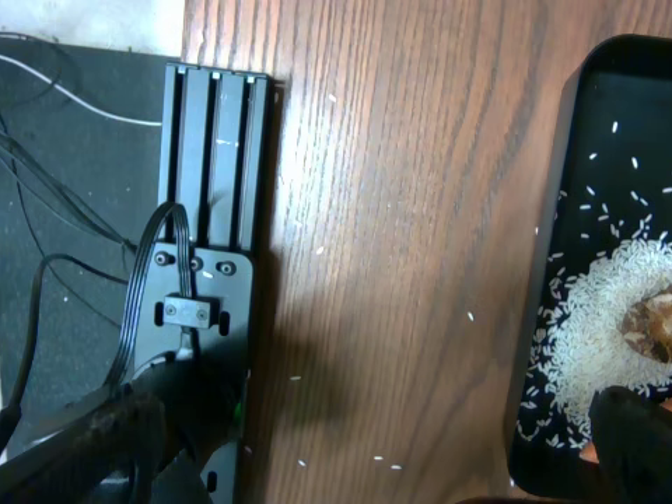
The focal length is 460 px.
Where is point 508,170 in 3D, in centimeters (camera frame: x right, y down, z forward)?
(10.7, -5.1, 27.2)

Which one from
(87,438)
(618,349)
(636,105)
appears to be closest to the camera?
(87,438)

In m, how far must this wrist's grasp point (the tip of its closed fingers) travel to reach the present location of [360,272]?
0.20

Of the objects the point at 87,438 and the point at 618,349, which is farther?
the point at 618,349

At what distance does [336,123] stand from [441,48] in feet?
0.25

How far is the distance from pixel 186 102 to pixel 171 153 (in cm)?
3.0

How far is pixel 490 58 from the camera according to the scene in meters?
0.26

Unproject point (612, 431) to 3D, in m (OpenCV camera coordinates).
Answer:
(0.054, 0.035, 0.083)

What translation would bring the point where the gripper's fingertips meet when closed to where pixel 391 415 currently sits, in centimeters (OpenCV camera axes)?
(3.0, 7.8, 21.5)

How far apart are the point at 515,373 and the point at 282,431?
0.543 feet

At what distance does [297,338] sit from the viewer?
306 mm

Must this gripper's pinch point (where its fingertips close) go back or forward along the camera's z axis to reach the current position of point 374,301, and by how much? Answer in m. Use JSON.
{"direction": "forward", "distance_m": 0.201}

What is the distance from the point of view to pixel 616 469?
0.08m

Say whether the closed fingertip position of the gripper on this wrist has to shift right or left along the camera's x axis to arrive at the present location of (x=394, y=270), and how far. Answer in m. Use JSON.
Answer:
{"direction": "right", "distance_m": 0.030}

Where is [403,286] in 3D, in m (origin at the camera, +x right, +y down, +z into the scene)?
(0.044, 0.022, 0.292)

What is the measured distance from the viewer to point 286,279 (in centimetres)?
29.9

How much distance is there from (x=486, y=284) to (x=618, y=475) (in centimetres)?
21.1

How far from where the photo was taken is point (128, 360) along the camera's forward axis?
271 mm

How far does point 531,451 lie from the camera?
0.30 m

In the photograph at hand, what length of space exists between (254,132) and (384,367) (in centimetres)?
17.1

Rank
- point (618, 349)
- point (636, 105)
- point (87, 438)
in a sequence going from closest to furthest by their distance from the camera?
point (87, 438) < point (636, 105) < point (618, 349)

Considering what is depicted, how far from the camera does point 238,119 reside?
26.4 centimetres

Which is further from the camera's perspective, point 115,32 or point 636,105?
point 115,32

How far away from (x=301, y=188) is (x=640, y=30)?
0.22m

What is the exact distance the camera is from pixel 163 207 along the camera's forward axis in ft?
0.90

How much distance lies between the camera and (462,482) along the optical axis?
0.31 meters
